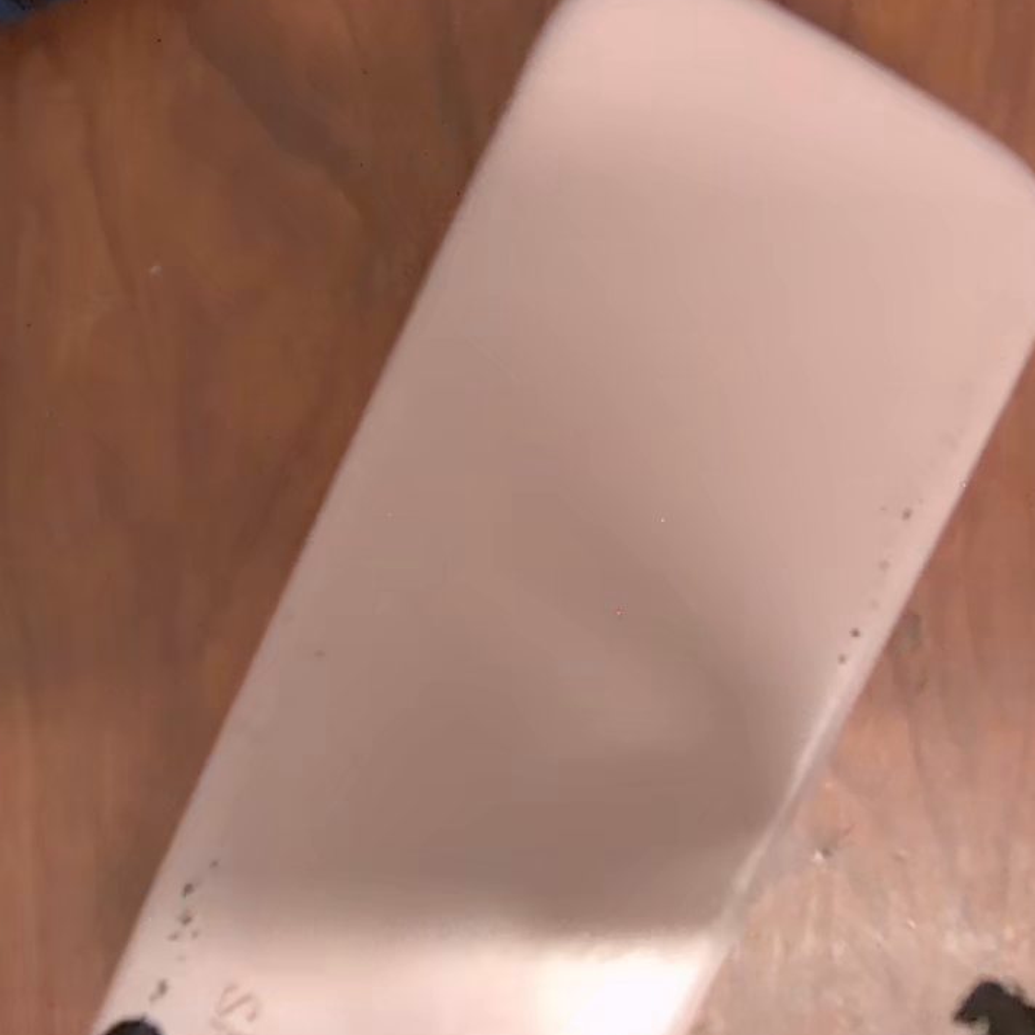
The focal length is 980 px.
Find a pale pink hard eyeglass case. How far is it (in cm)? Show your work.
Pixel: (643, 576)
Opposite edges: (302, 549), (803, 784)
Size in pixels = sqrt((803 - 302)^2 + (784 - 549)^2) = 553 px
Physical size: about 6.8 cm
Distance = focal length * physical size / size in pixels = 980 * 6.8 / 553 = 12.1 cm
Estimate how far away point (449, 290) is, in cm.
11.5
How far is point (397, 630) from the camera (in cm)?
11.8
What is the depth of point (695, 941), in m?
0.124
